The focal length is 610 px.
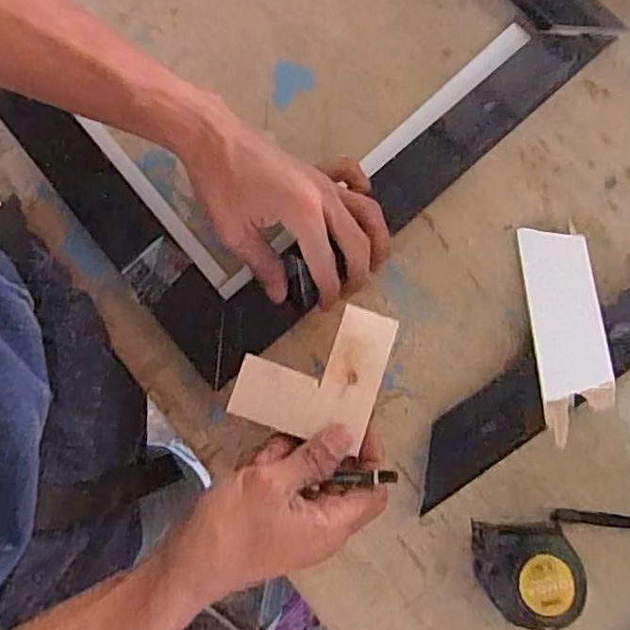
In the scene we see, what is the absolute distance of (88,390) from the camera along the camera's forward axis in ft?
1.383

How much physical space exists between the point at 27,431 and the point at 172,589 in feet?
0.373

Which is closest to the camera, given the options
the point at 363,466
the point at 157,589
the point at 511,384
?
the point at 157,589

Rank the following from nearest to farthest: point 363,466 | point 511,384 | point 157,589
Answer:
point 157,589, point 363,466, point 511,384

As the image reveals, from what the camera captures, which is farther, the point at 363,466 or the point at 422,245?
the point at 422,245

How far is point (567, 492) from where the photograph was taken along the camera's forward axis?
0.471 meters

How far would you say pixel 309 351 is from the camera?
0.463 m

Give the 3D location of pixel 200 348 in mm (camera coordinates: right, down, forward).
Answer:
(-84, 21, 458)

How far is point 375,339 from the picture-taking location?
0.414 m

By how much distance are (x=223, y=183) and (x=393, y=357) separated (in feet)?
0.609

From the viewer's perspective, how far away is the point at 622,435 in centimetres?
47.3

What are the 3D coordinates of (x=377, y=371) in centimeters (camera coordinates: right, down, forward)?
(4.1, 3.3, 41.5)

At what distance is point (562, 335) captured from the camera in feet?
1.494

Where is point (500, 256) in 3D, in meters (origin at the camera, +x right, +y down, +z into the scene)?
(0.144, -0.049, 0.474)

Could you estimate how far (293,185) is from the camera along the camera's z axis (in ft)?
1.246

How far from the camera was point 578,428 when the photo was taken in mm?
474

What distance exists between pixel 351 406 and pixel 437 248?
5.64 inches

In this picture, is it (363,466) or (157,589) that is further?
(363,466)

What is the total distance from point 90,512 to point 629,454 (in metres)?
0.379

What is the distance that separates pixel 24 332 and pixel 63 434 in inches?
3.19

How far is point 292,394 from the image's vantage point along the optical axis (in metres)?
0.416

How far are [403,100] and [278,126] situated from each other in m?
0.104
